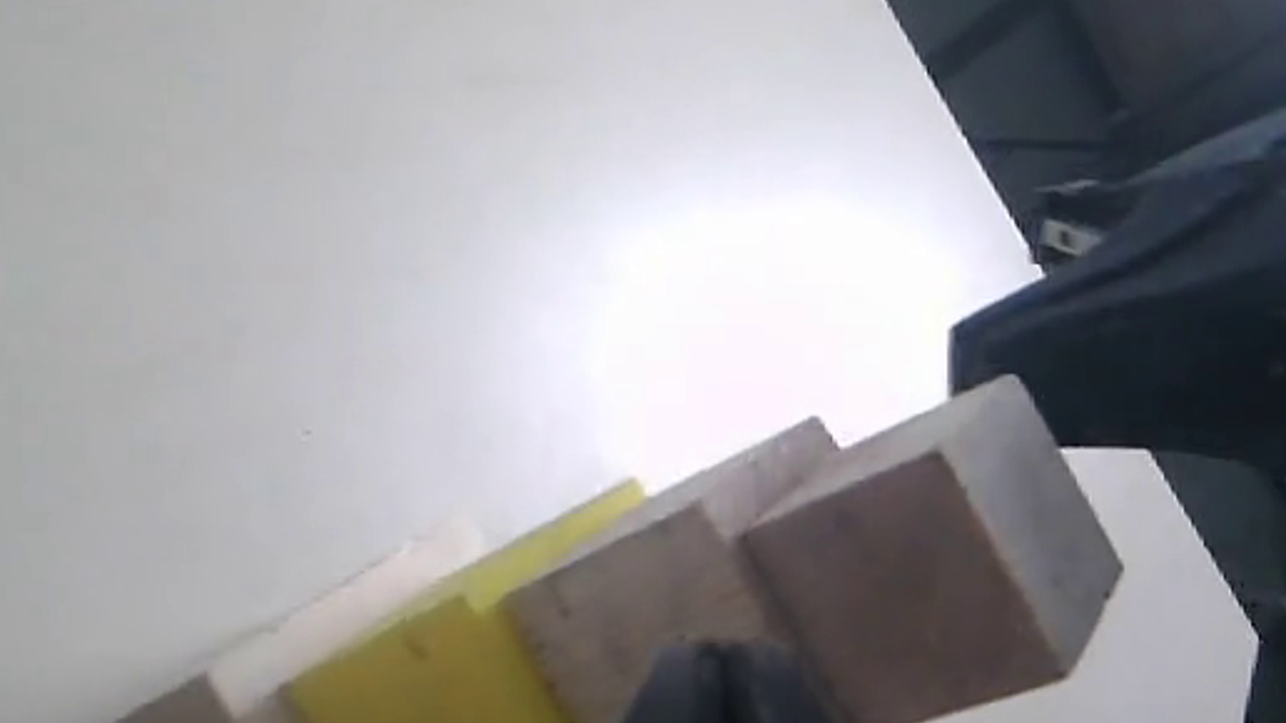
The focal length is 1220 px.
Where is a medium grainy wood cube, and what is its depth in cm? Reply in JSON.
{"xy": [938, 569], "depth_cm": 18.2}
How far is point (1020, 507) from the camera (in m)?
0.187
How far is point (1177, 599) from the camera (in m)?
0.859
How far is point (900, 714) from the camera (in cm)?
19.3
